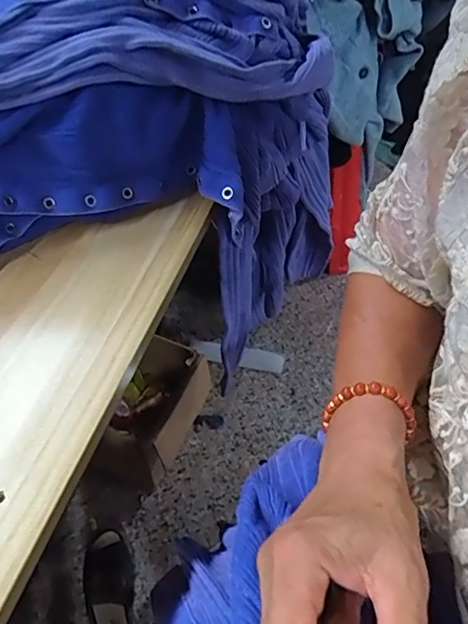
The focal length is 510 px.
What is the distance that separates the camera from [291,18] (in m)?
0.534

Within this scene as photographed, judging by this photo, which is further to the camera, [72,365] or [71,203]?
[71,203]

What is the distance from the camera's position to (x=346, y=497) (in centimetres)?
27.1

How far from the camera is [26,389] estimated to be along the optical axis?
370 mm

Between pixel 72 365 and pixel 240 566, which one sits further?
pixel 72 365

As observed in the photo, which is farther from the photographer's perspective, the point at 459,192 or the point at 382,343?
the point at 382,343

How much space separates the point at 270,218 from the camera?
2.018ft

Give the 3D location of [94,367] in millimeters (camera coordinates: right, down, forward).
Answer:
(-105, 42, 383)

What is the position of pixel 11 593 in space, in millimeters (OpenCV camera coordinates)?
(-123, 155, 287)

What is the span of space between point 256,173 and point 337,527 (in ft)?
1.192

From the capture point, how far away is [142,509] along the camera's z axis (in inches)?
40.57

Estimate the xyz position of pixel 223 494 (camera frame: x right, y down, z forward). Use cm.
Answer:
(-2.2, 36.8, 105.4)

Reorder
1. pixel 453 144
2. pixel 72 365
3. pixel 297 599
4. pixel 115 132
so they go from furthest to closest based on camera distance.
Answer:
1. pixel 115 132
2. pixel 72 365
3. pixel 453 144
4. pixel 297 599

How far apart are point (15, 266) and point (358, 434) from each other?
0.335 metres

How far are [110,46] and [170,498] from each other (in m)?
0.871

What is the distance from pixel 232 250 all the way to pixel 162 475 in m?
0.649

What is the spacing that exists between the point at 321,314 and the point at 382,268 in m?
1.012

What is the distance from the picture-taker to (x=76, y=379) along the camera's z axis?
1.237ft

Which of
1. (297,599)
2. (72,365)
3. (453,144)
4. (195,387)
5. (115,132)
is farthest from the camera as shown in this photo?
(195,387)

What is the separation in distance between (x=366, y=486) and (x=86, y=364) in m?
0.219

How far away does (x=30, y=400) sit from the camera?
36.4 centimetres

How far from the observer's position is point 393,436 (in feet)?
0.989

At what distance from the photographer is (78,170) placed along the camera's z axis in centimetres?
45.5
